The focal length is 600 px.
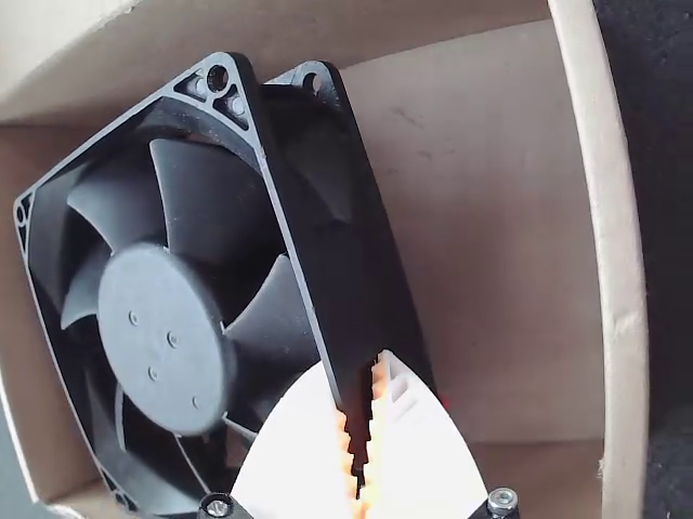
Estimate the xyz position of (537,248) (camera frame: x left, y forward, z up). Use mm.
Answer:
(-52, 163, 7)

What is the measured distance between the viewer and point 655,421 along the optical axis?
14.8 centimetres

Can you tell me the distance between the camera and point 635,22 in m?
0.14

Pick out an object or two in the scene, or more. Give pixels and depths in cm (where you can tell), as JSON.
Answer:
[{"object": "box wall", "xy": [497, 195], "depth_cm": 16.7}, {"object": "fan", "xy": [184, 314]}]

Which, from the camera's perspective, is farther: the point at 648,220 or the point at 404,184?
the point at 404,184

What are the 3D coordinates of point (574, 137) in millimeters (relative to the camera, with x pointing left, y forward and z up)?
(-61, 153, 38)

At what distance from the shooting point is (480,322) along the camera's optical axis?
174 millimetres

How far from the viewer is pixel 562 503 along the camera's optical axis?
0.423 feet

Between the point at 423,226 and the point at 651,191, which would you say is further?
the point at 423,226

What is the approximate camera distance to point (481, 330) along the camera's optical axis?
0.17m

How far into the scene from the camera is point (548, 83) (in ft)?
0.51

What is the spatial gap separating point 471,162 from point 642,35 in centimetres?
6.7

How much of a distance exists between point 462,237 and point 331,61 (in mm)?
68

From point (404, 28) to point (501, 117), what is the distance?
0.04 metres

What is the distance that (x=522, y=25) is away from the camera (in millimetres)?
154

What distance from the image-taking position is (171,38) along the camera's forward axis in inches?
5.34

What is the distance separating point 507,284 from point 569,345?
2.6 cm

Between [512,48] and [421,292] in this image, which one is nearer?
[512,48]
